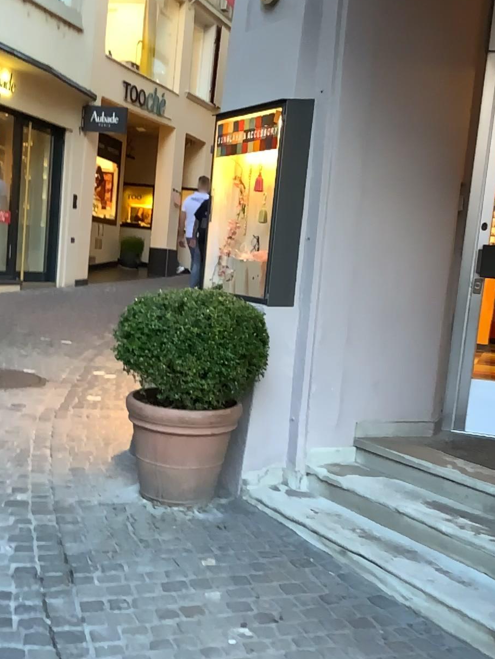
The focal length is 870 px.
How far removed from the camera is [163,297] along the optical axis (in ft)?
13.2

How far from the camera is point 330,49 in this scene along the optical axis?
13.5ft

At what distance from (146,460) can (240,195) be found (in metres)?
1.46

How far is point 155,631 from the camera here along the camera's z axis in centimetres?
278

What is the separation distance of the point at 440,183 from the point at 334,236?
2.56ft

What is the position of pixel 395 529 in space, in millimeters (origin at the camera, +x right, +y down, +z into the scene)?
(618, 834, 3591)

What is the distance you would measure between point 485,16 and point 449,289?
143 cm

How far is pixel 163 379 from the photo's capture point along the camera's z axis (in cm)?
390

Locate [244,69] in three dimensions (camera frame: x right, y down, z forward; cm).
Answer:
(-1, -133, 452)

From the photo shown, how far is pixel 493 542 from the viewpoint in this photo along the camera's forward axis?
10.8ft

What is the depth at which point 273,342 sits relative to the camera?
4.23 meters

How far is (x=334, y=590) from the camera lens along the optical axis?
128 inches

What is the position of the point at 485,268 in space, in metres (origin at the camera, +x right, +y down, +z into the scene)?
(1.31, -0.33, 4.82)

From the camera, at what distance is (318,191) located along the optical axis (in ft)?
13.6

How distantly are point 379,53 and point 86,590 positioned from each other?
2791 millimetres

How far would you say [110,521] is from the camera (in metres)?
3.75

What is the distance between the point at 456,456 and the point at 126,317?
172cm

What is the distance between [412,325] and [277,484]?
1110mm
